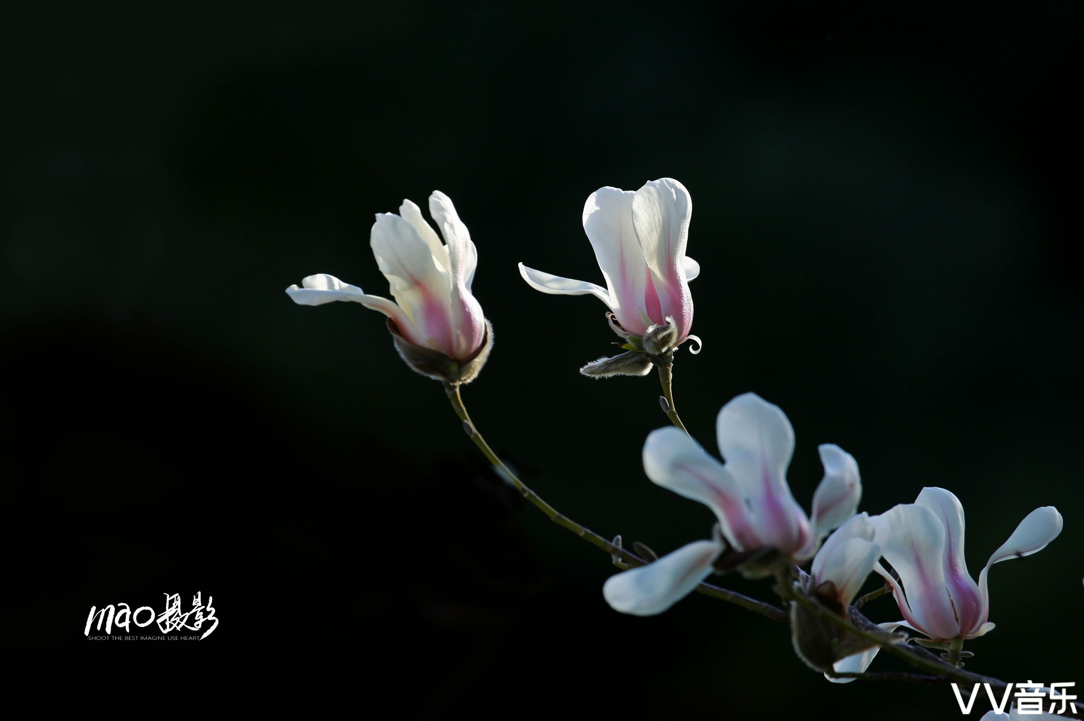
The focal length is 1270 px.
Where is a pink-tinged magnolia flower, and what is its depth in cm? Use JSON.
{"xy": [735, 500], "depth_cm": 39.3}
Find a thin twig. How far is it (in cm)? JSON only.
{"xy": [591, 534], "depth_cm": 45.6}
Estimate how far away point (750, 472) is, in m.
0.387
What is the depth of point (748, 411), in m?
0.381
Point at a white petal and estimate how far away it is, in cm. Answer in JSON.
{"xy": [460, 275], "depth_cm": 50.9}
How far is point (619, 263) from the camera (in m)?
0.543
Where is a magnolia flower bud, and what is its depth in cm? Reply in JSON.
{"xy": [421, 291], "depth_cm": 50.2}
